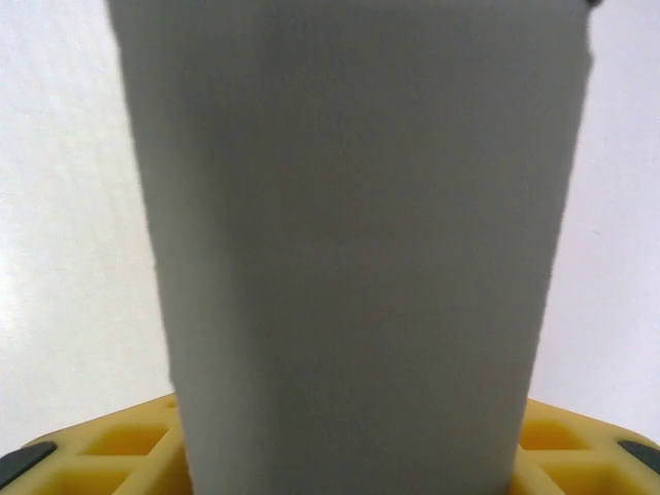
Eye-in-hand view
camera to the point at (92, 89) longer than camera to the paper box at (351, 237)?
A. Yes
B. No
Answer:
A
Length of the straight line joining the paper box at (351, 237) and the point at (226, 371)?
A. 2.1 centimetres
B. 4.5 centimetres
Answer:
A
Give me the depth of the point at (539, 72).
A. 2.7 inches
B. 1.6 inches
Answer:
B
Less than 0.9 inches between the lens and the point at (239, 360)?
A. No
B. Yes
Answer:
A
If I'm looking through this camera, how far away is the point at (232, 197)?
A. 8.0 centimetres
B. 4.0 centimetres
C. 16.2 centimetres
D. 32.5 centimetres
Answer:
B
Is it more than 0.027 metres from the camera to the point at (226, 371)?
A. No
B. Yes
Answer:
B
